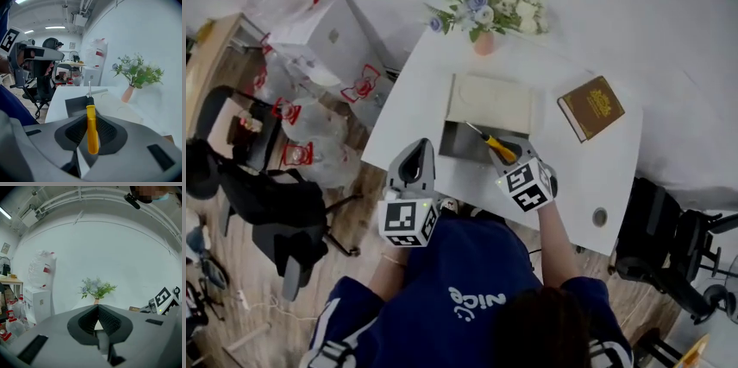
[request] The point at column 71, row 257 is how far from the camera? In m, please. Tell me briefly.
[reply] Somewhere near 0.718m.
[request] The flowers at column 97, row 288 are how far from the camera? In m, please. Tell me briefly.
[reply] Somewhere near 0.413m.
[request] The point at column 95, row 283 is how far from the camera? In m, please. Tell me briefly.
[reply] Somewhere near 0.437m.
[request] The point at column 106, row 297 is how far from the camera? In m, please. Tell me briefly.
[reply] Somewhere near 0.596m.
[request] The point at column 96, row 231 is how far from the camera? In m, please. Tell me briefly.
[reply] Somewhere near 0.730m.
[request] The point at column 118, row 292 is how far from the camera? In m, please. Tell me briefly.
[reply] Somewhere near 0.583m.
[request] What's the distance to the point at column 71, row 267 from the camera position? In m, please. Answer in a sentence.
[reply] I'd estimate 0.696m.
